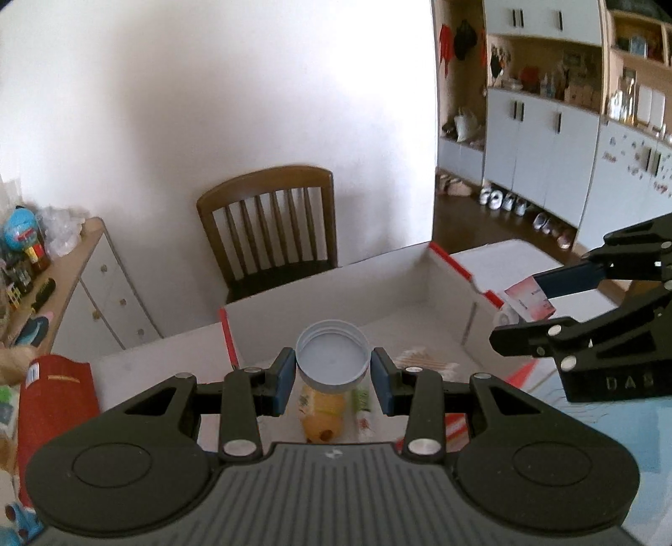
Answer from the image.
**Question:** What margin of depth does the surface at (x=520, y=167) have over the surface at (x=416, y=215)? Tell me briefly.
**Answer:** It's 0.62 metres farther away.

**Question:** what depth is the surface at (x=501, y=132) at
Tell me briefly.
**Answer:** About 1.97 metres from the camera.

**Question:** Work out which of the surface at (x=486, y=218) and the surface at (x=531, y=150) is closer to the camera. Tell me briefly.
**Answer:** The surface at (x=531, y=150) is in front.

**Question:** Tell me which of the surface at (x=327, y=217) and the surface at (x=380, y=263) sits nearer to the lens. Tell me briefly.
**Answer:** That would be the surface at (x=380, y=263).

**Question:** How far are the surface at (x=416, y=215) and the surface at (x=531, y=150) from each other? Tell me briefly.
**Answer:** The distance is about 1.32 metres.

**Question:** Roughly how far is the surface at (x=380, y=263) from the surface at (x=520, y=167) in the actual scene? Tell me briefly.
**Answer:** My estimate is 2.22 metres.

